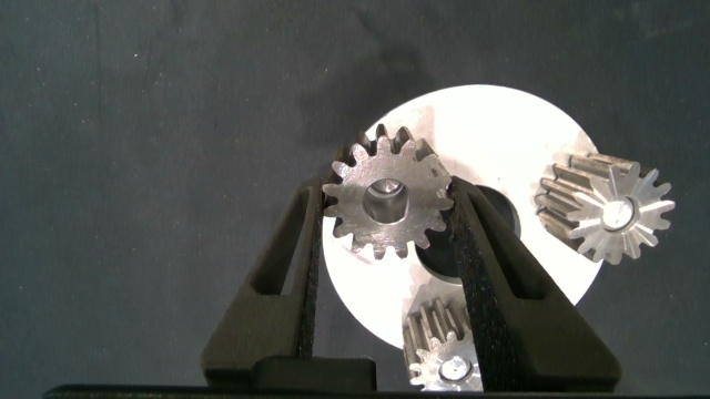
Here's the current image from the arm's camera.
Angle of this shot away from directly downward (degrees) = 15
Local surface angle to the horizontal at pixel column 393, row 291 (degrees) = 1
